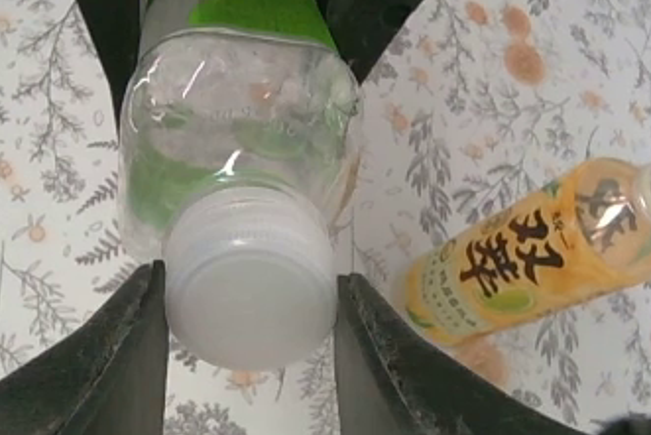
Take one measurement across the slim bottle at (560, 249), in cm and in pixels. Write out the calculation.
Real span ≈ 5.7 cm
Edge pixels: (541, 189), (578, 301)
Span in the image = sqrt((578 - 541)^2 + (301 - 189)^2) = 118 px
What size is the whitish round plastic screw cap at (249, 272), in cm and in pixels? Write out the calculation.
Real span ≈ 3.5 cm
Edge pixels: (249, 187), (249, 369)
Span in the image = 369 - 187 = 182 px
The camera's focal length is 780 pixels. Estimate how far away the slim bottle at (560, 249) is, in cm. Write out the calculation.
Depth = focal length * real span / span in the image = 780 * 5.7 / 118 = 37.7 cm
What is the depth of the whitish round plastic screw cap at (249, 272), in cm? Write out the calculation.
Depth = focal length * real span / span in the image = 780 * 3.5 / 182 = 15.0 cm
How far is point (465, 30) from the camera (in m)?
0.62
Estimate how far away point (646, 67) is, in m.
0.68
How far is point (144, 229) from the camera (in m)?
0.18
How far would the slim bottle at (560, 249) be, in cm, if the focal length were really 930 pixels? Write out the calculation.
Depth = focal length * real span / span in the image = 930 * 5.7 / 118 = 44.9 cm
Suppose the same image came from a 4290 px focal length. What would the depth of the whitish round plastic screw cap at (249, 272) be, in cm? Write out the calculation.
Depth = focal length * real span / span in the image = 4290 * 3.5 / 182 = 82.5 cm
